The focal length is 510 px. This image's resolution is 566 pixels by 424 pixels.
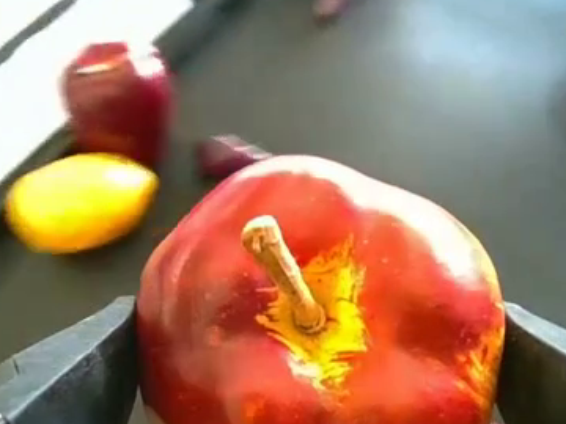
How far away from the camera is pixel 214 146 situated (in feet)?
1.107

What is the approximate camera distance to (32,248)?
32.4cm

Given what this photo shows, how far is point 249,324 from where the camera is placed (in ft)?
0.283

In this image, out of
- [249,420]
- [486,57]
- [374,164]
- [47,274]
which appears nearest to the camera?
[249,420]

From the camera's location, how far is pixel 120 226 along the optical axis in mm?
303

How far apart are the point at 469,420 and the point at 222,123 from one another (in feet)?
1.046

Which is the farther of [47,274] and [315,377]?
[47,274]

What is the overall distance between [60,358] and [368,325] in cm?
5.0

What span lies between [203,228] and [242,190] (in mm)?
11

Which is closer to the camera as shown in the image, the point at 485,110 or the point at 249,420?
the point at 249,420

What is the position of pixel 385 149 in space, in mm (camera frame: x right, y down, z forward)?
(71, -43, 362)

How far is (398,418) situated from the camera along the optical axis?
0.080m

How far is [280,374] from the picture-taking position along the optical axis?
0.083 metres

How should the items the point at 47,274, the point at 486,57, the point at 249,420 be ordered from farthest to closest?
the point at 486,57
the point at 47,274
the point at 249,420

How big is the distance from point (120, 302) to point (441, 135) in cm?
31.0

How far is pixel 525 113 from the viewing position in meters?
0.378

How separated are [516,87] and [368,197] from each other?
0.347m

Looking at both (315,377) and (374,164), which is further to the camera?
(374,164)

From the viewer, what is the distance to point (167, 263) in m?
0.096

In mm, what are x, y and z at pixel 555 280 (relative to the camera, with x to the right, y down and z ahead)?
(163, 41, 310)

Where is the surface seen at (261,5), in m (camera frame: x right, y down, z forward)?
(-0.019, -0.177, 0.445)

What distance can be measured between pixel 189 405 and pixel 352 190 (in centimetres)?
4.9

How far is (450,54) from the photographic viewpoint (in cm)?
41.0
